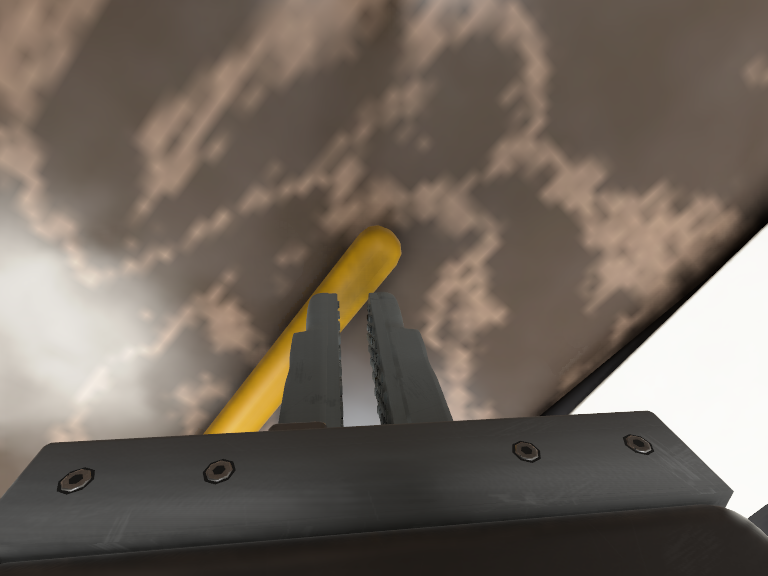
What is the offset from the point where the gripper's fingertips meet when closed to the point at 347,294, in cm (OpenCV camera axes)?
(-0.3, -0.8, 1.1)

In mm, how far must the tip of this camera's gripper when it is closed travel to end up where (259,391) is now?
64

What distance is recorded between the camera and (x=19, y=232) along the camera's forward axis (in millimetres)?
171

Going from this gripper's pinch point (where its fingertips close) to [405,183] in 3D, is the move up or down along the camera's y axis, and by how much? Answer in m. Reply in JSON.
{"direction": "up", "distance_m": 0.056}

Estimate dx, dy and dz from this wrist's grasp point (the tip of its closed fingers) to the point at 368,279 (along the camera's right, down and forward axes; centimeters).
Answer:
(0.6, -1.4, 0.9)

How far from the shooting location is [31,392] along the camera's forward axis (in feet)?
0.66

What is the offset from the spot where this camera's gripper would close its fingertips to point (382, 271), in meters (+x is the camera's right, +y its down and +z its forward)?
(0.012, -0.017, 0.009)

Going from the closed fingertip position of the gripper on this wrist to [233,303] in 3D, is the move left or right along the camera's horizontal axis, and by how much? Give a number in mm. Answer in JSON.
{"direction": "left", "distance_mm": 58}

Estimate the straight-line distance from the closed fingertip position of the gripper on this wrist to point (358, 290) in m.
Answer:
0.01

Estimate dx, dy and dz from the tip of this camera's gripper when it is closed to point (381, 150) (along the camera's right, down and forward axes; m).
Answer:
(0.011, -0.068, 0.010)

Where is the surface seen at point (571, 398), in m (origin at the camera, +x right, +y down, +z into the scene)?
(0.104, 0.061, 0.230)

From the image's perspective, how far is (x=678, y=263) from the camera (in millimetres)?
211

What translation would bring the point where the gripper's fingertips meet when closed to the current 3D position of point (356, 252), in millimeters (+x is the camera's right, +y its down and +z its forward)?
(1, -25, 8)

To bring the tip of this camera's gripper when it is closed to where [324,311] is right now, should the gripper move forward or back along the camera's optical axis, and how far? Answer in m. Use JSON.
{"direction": "back", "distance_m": 0.021}

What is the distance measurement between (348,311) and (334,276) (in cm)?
1.6

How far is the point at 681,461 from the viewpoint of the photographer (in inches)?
2.77

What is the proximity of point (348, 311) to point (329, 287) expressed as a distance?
0.01 metres

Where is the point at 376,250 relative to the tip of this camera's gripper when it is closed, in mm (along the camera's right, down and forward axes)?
(9, -26, 5)

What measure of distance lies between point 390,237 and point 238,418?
111 millimetres

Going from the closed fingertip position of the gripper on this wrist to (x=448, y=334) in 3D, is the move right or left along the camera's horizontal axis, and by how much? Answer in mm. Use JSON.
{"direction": "right", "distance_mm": 45}
